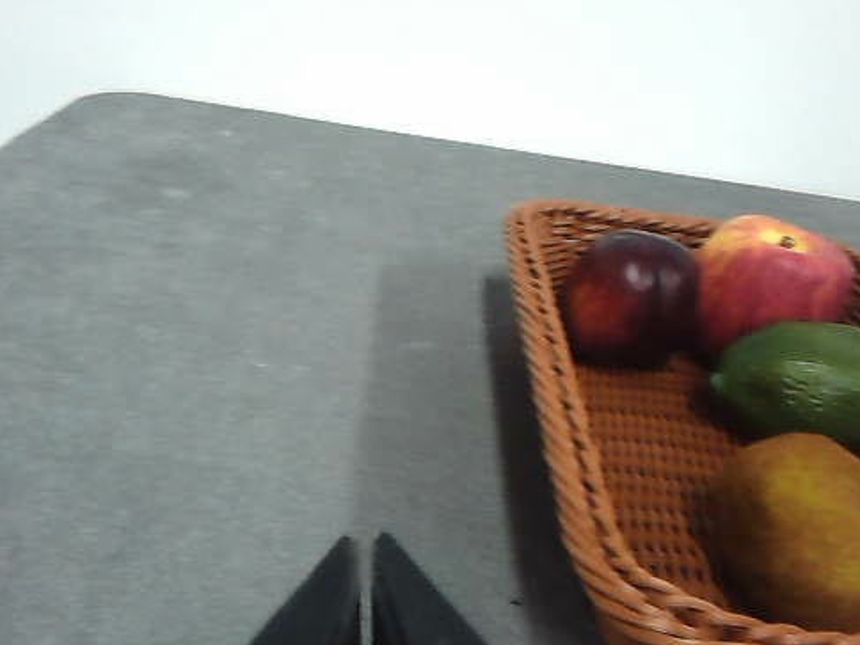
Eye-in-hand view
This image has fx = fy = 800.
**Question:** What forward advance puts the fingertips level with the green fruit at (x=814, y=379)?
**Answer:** 19.8 cm

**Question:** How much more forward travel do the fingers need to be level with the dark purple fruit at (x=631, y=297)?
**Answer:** 24.7 cm

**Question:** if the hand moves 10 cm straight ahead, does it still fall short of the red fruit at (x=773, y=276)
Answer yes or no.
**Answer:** yes

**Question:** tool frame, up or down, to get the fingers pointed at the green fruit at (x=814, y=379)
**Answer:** down

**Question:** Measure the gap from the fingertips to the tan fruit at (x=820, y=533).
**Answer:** 18.3 cm

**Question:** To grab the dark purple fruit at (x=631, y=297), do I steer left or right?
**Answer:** right

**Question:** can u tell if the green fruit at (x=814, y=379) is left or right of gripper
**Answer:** right

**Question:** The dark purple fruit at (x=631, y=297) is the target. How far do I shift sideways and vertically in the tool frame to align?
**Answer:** right: 11.8 cm, down: 2.8 cm

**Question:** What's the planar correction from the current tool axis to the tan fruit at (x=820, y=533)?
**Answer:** right: 13.5 cm, down: 6.2 cm

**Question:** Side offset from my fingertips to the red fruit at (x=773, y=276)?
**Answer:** right: 18.1 cm

